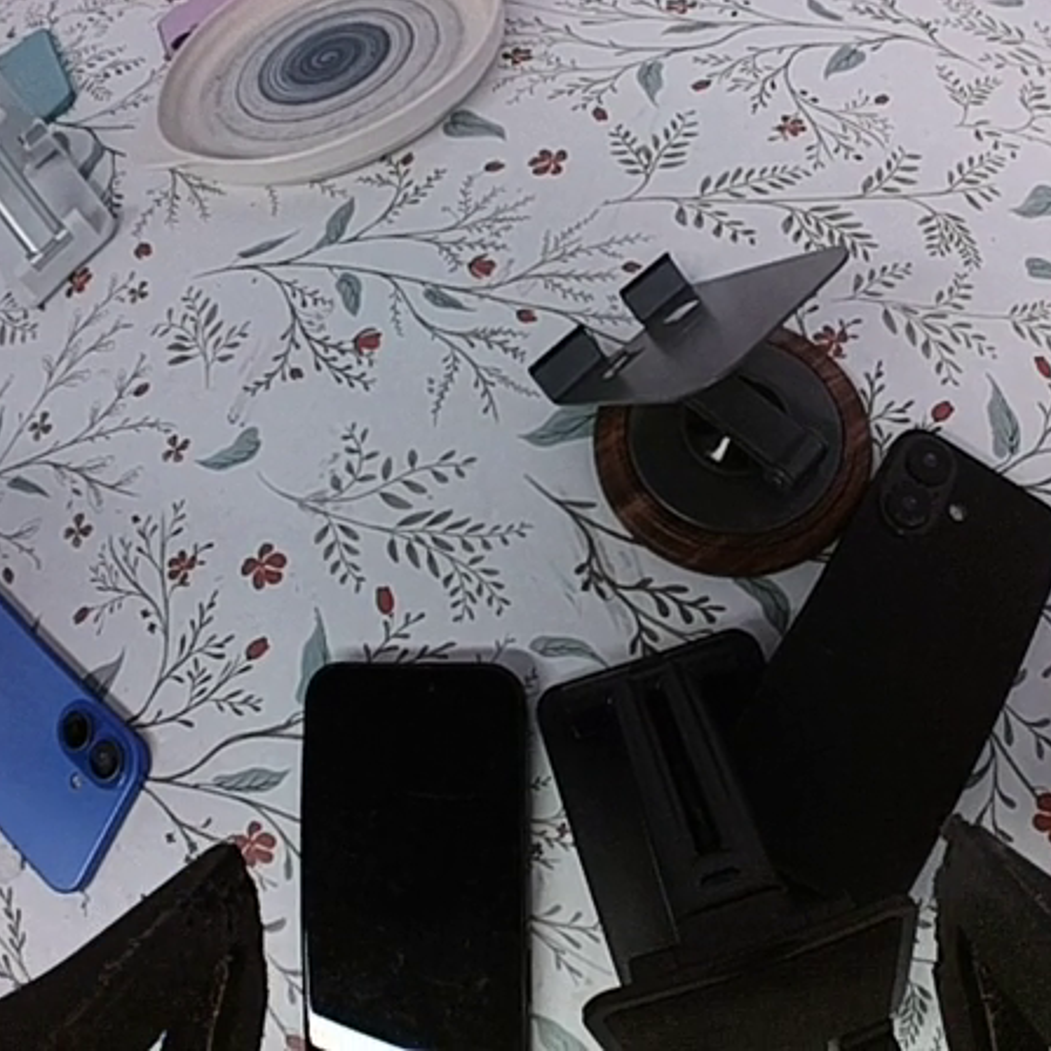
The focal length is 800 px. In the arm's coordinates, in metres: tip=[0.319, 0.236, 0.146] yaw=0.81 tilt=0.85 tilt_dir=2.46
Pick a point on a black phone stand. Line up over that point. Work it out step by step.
Black phone stand: at (721, 951)
Spot straight below the gripper: (636, 844)
Gap right in the image ≈ 0.019 m
Gap up in the image ≈ -0.020 m
Image right, in the arm's axes = (cos(yaw), sin(yaw)) = (cos(0.81), sin(0.81)) = (0.689, 0.724)
Image up, in the arm's axes = (-sin(yaw), cos(yaw)) = (-0.724, 0.689)
Move = gap right × image right + gap up × image up = 0.019 × (0.689, 0.724) + (-0.020) × (-0.724, 0.689) = (0.028, 0.000) m
New position = tip + move = (0.319, 0.236) + (0.028, 0.000) = (0.347, 0.236) m
Length of the move = √(0.028² + 0.000²) = 0.028 m
Lined up to begin with (within 0.02 m)? 0.028 ≥ 0.02, so no
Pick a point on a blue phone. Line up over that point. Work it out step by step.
Blue phone: at (34, 744)
Spot straight below the gripper: (636, 844)
Gap right in the image ≈ -0.220 m
Gap up in the image ≈ 0.018 m
Image right, in the arm's axes = (cos(yaw), sin(yaw)) = (cos(0.81), sin(0.81)) = (0.689, 0.724)
Image up, in the arm's axes = (-sin(yaw), cos(yaw)) = (-0.724, 0.689)
Move = gap right × image right + gap up × image up = -0.220 × (0.689, 0.724) + 0.018 × (-0.724, 0.689) = (-0.165, -0.147) m
New position = tip + move = (0.319, 0.236) + (-0.165, -0.147) = (0.154, 0.089) m
Length of the move = √((-0.165)² + (-0.147)²) = 0.221 m
Lined up to begin with (within 0.02 m)? 0.221 ≥ 0.02, so no
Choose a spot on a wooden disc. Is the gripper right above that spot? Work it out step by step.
Wooden disc: at (712, 552)
Spot straight below the gripper: (636, 844)
Gap right in the image ≈ 0.026 m
Gap up in the image ≈ 0.087 m
Image right, in the arm's axes = (cos(yaw), sin(yaw)) = (cos(0.81), sin(0.81)) = (0.689, 0.724)
Image up, in the arm's axes = (-sin(yaw), cos(yaw)) = (-0.724, 0.689)
Move = gap right × image right + gap up × image up = 0.026 × (0.689, 0.724) + 0.087 × (-0.724, 0.689) = (-0.045, 0.079) m
New position = tip + move = (0.319, 0.236) + (-0.045, 0.079) = (0.274, 0.315) m
Length of the move = √((-0.045)² + 0.079²) = 0.091 m
Lined up (within 0.02 m)? 0.091 ≥ 0.02, so no
